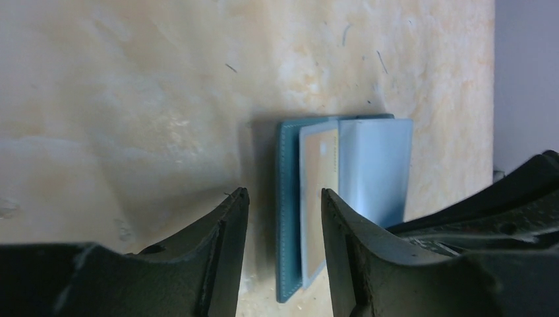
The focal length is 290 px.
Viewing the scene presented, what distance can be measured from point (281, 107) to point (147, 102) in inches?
3.01

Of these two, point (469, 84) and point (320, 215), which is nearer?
point (320, 215)

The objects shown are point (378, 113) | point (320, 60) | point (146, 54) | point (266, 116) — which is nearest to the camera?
point (146, 54)

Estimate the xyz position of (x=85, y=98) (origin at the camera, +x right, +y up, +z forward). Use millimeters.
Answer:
(-75, 23, 106)

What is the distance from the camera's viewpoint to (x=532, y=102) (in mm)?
526

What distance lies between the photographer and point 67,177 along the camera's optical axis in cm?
10.5

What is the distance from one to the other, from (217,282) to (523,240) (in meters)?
0.202

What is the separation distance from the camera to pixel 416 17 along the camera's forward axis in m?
0.279

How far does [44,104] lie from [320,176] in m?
0.135

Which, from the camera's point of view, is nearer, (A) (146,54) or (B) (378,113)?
(A) (146,54)

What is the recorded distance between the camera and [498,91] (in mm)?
548

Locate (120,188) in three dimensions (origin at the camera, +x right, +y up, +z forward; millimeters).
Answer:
(-68, -12, 118)

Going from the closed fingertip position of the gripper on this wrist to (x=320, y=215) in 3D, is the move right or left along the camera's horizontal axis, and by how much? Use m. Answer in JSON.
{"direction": "right", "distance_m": 0.023}

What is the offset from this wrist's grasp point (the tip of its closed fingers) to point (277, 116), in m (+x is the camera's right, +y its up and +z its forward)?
(-0.004, 0.044, 0.022)

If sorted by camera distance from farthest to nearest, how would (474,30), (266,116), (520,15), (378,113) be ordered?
(520,15), (474,30), (378,113), (266,116)

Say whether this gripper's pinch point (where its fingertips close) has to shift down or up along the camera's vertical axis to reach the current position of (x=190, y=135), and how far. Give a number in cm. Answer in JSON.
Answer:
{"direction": "up", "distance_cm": 3.0}

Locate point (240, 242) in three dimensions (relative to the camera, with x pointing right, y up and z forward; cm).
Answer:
(-1.8, -3.4, 11.7)

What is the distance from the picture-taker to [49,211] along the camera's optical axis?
0.336 ft

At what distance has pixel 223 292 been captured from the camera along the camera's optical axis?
0.087 metres

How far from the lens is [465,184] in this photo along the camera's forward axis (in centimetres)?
44.8

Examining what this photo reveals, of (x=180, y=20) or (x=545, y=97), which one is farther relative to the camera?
(x=545, y=97)

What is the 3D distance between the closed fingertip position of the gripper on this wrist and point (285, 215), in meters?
0.012

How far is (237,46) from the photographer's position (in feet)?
0.485

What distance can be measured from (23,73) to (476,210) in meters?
0.253

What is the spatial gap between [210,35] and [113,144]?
2.66 inches

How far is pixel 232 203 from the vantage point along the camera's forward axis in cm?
11.6

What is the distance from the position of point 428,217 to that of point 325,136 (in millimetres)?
106
